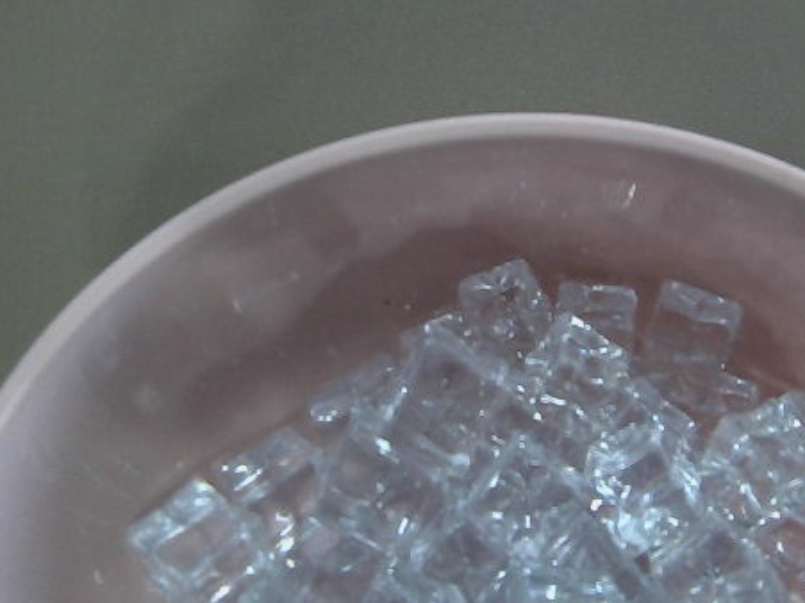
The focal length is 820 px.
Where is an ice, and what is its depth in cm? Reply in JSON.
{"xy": [607, 305], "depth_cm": 19.0}
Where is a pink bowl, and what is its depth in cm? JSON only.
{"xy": [282, 279], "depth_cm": 16.8}
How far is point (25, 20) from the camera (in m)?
0.23
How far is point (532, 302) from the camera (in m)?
0.19
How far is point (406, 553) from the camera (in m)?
0.17
